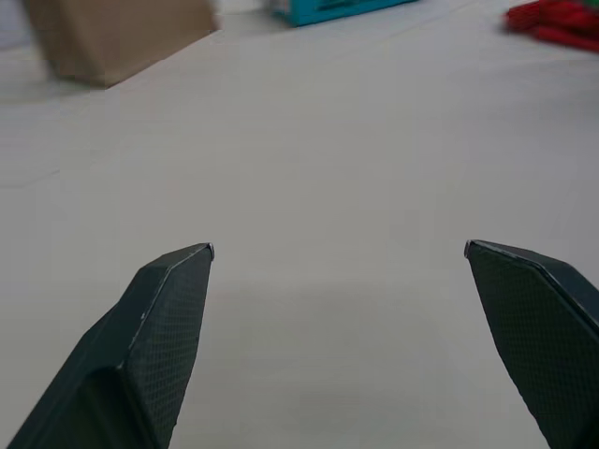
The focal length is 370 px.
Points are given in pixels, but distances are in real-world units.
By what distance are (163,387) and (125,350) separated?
13 mm

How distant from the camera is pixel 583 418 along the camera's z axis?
0.060 meters

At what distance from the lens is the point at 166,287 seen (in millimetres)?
70

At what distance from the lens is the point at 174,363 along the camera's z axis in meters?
0.071

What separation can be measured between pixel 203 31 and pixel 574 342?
56.6cm

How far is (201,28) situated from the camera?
507 mm

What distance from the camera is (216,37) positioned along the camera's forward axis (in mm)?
517

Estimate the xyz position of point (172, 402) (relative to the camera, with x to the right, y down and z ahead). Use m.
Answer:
(-0.024, 0.034, 0.070)

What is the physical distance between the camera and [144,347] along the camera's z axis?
2.36 inches

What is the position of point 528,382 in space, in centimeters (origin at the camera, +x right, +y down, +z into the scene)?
(4.6, 3.2, 7.4)

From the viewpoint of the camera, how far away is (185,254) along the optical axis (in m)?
0.085

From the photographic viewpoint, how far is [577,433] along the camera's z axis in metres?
0.062

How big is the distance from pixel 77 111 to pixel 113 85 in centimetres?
6.5

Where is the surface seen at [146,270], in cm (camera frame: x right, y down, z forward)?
(-3.1, 0.9, 7.4)

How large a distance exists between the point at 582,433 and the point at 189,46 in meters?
0.552

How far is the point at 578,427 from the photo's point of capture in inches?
2.40

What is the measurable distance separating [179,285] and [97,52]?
42.1 cm
